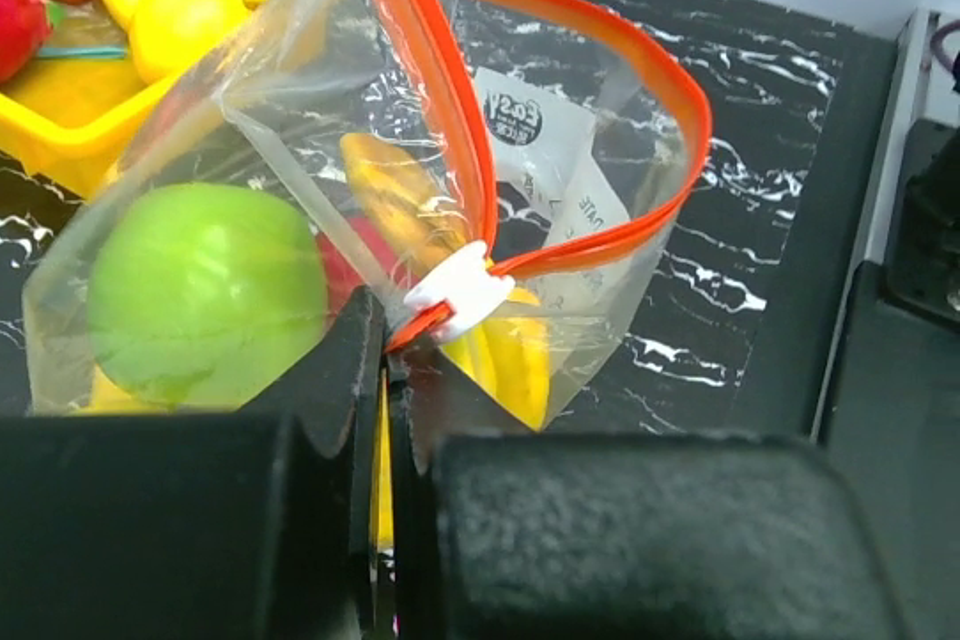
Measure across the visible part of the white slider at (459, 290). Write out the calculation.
Real span ≈ 1.0 cm
Endpoints: (438, 267), (484, 318)
Span in pixels = √((484 − 438)² + (318 − 267)²) = 69 px
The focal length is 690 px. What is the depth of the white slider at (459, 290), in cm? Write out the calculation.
Distance = focal length × real span / span in pixels = 690 × 1.0 / 69 = 10.0 cm
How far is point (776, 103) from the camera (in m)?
0.512
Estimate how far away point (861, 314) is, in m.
0.367
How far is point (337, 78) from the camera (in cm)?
13.9
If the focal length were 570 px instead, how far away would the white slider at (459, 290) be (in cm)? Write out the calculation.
Distance = focal length × real span / span in pixels = 570 × 1.0 / 69 = 8.3 cm
